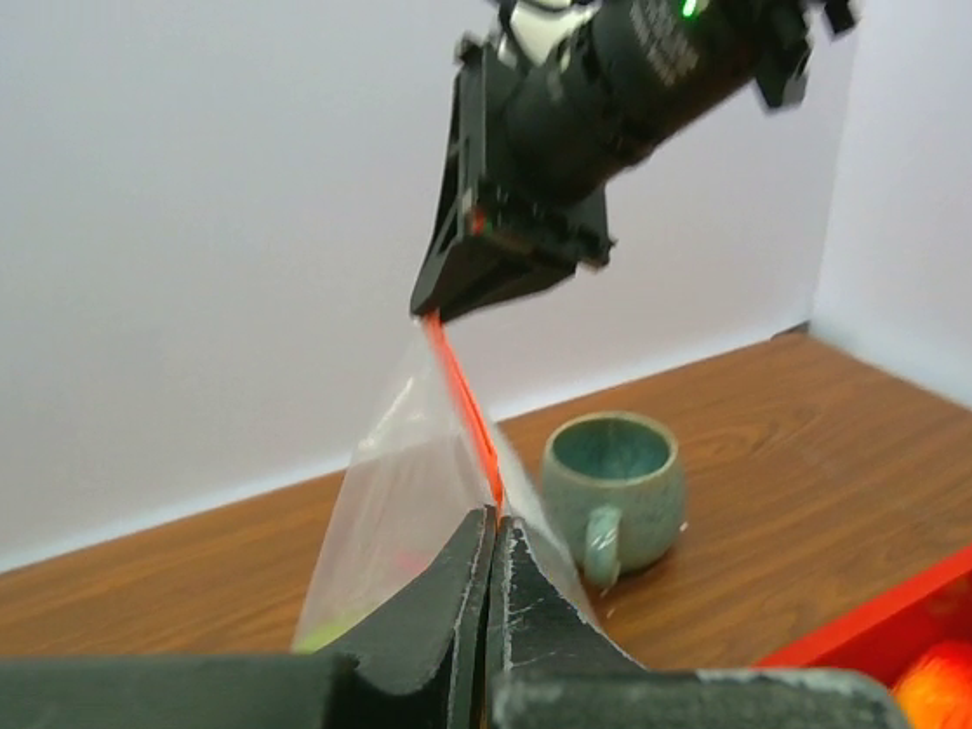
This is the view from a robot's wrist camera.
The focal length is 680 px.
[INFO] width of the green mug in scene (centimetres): 9.4
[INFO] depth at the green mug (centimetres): 44.0
